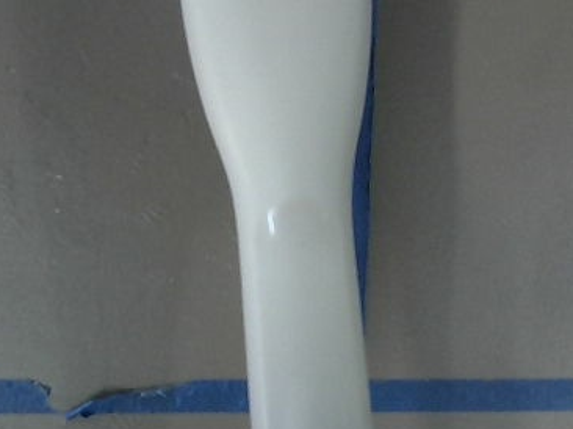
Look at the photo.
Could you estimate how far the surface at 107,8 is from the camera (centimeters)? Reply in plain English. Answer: Looks like 18.9 cm.
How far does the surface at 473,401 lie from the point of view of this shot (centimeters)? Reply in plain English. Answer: Estimated at 21.1 cm.
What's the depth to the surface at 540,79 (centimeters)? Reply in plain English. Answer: 19.9 cm.
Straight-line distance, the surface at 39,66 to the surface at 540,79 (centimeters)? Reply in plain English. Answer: 13.4 cm
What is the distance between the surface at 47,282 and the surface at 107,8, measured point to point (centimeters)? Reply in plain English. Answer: ~7.5 cm
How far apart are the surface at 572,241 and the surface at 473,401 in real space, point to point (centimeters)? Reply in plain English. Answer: Roughly 5.4 cm in a straight line.
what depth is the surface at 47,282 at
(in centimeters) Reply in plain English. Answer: Around 19.7 cm.
